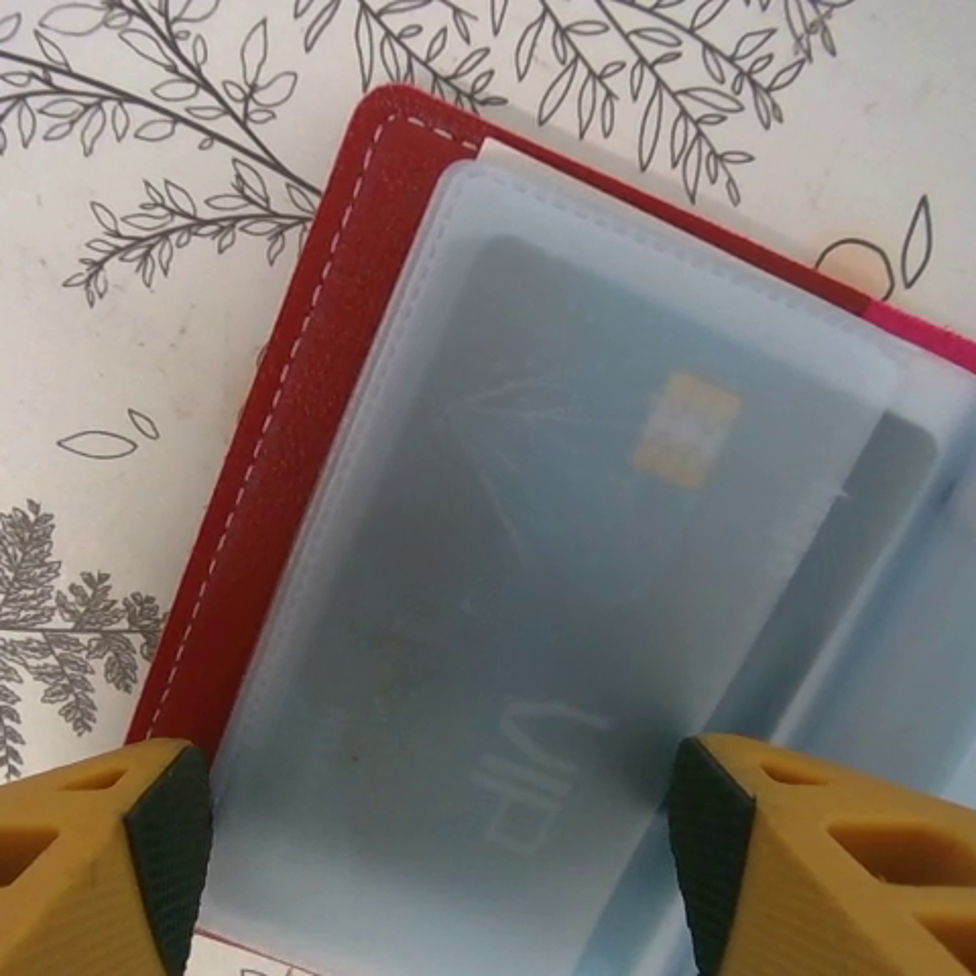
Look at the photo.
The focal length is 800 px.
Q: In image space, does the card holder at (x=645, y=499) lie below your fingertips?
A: No.
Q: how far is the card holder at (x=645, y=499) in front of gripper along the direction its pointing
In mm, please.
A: 8 millimeters in the pointing direction.
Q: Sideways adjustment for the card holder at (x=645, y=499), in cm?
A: Estimate: 2.2 centimeters to the right.
